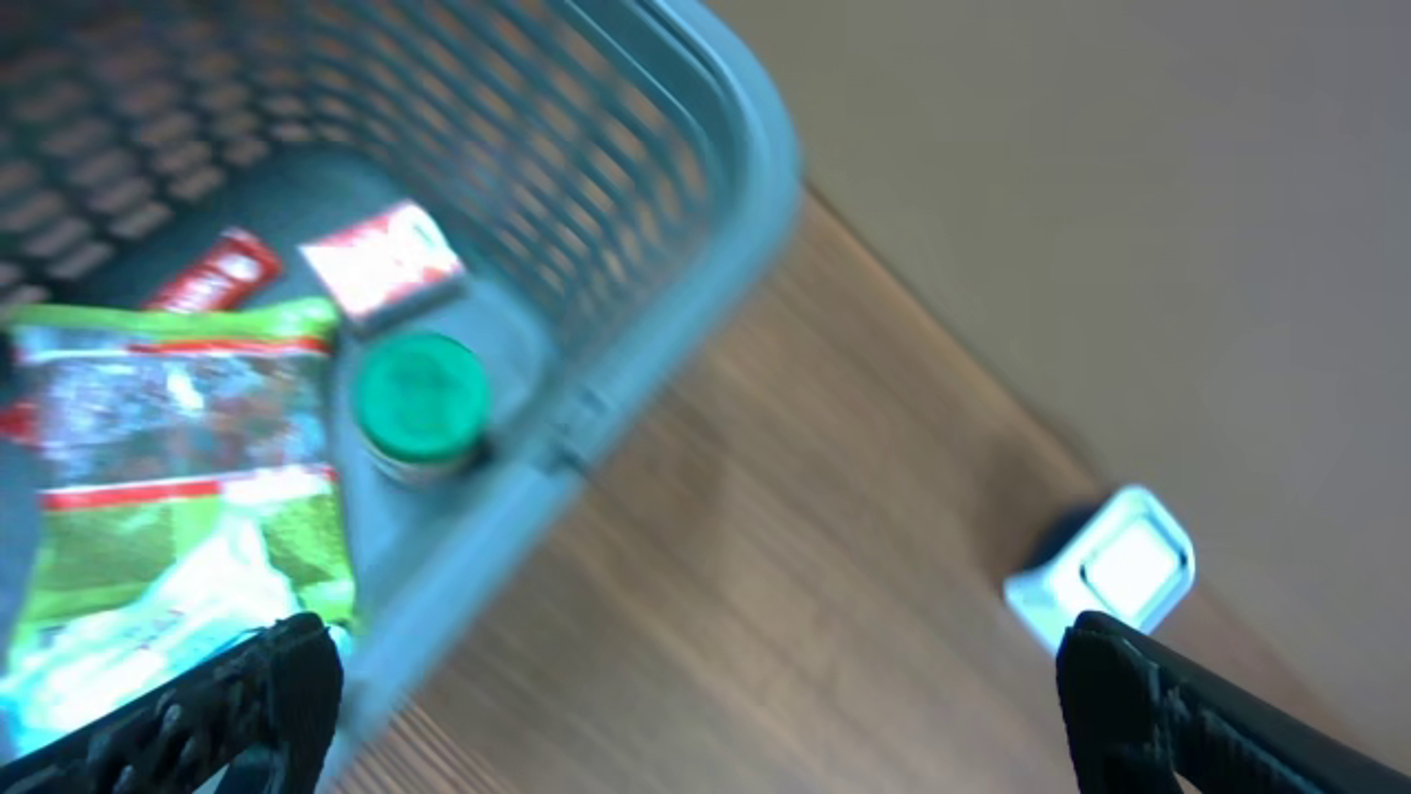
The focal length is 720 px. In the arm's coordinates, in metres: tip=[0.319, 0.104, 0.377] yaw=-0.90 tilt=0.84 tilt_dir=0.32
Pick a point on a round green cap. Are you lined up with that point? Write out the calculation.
Round green cap: pixel (422, 402)
Where the gripper would land if lowered vertically: (476, 636)
Gap right in the picture ~ -0.046 m
Gap up in the picture ~ 0.111 m
Picture right, in the arm's axes = (cos(yaw), sin(yaw)) = (cos(-0.90), sin(-0.90)) = (0.622, -0.783)
Picture up, in the arm's axes = (-sin(yaw), cos(yaw)) = (0.783, 0.622)
Move = gap right * picture right + gap up * picture up = -0.046 * (0.622, -0.783) + 0.111 * (0.783, 0.622) = (0.058, 0.105) m
Target = tip + move = (0.319, 0.104) + (0.058, 0.105) = (0.377, 0.209) m
Length of the move = sqrt(0.058**2 + 0.105**2) = 0.120 m
Lined up (within 0.02 m)? 0.120 >= 0.02, so no
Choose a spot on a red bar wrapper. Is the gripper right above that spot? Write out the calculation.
Red bar wrapper: pixel (214, 279)
Where the gripper would land if lowered vertically: (476, 636)
Gap right in the picture ~ -0.167 m
Gap up in the picture ~ 0.191 m
Picture right, in the arm's axes = (cos(yaw), sin(yaw)) = (cos(-0.90), sin(-0.90)) = (0.622, -0.783)
Picture up, in the arm's axes = (-sin(yaw), cos(yaw)) = (0.783, 0.622)
Move = gap right * picture right + gap up * picture up = -0.167 * (0.622, -0.783) + 0.191 * (0.783, 0.622) = (0.046, 0.250) m
Target = tip + move = (0.319, 0.104) + (0.046, 0.250) = (0.365, 0.354) m
Length of the move = sqrt(0.046**2 + 0.250**2) = 0.254 m
Lined up (within 0.02 m)? 0.254 >= 0.02, so no
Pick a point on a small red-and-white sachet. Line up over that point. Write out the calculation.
Small red-and-white sachet: pixel (386, 261)
Where the gripper would land if lowered vertically: (476, 636)
Gap right in the picture ~ -0.079 m
Gap up in the picture ~ 0.217 m
Picture right, in the arm's axes = (cos(yaw), sin(yaw)) = (cos(-0.90), sin(-0.90)) = (0.622, -0.783)
Picture up, in the arm's axes = (-sin(yaw), cos(yaw)) = (0.783, 0.622)
Move = gap right * picture right + gap up * picture up = -0.079 * (0.622, -0.783) + 0.217 * (0.783, 0.622) = (0.121, 0.197) m
Target = tip + move = (0.319, 0.104) + (0.121, 0.197) = (0.440, 0.301) m
Length of the move = sqrt(0.121**2 + 0.197**2) = 0.231 m
Lined up already (within 0.02 m)? 0.231 >= 0.02, so no
